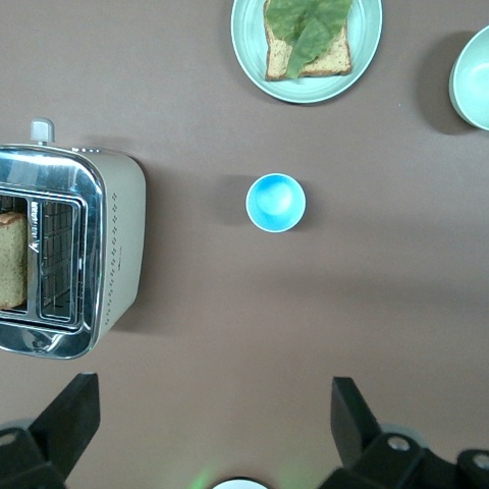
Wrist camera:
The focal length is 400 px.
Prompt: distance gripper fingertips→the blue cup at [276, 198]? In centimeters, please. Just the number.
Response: 43.4

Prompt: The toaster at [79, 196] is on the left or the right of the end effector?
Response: left

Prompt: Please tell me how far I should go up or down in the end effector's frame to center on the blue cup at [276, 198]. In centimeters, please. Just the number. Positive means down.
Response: -9.9

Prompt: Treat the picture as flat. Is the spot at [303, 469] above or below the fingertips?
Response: below

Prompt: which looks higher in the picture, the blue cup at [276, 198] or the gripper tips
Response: the blue cup at [276, 198]

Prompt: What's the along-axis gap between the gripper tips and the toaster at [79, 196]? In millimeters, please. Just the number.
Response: 272

